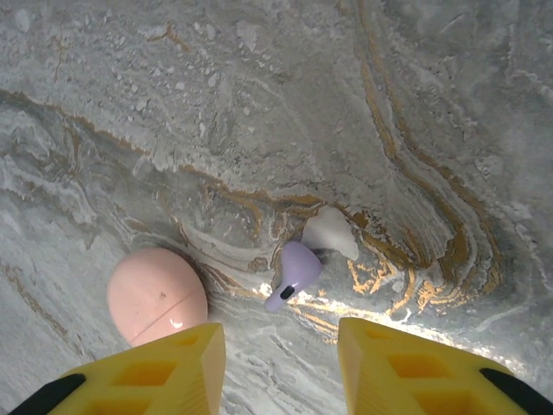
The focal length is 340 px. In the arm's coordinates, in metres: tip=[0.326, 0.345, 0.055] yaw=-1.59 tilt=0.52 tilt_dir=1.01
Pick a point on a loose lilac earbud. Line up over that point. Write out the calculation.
Loose lilac earbud: at (294, 272)
Spot straight below the gripper: (324, 285)
Error right in the picture ≈ -0.007 m
Error up in the picture ≈ 0.008 m
Picture right, in the arm's axes = (cos(yaw), sin(yaw)) = (cos(-1.59), sin(-1.59)) = (-0.019, -1.000)
Picture up, in the arm's axes = (-sin(yaw), cos(yaw)) = (1.000, -0.019)
Move = error right × picture right + error up × picture up = -0.007 × (-0.019, -1.000) + 0.008 × (1.000, -0.019) = (0.008, 0.007) m
Target = tip + move = (0.326, 0.345) + (0.008, 0.007) = (0.334, 0.352) m
Length of the move = √(0.008² + 0.007²) = 0.011 m
Lined up before the move (within 0.02 m)? 0.011 < 0.02, so yes
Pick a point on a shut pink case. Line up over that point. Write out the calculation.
Shut pink case: at (157, 296)
Spot straight below the gripper: (324, 285)
Error right in the picture ≈ -0.064 m
Error up in the picture ≈ -0.007 m
Picture right, in the arm's axes = (cos(yaw), sin(yaw)) = (cos(-1.59), sin(-1.59)) = (-0.019, -1.000)
Picture up, in the arm's axes = (-sin(yaw), cos(yaw)) = (1.000, -0.019)
Move = error right × picture right + error up × picture up = -0.064 × (-0.019, -1.000) + (-0.007) × (1.000, -0.019) = (-0.006, 0.064) m
Target = tip + move = (0.326, 0.345) + (-0.006, 0.064) = (0.320, 0.409) m
Length of the move = √((-0.006)² + 0.064²) = 0.064 m
Lined up before the move (within 0.02 m)? 0.064 ≥ 0.02, so no
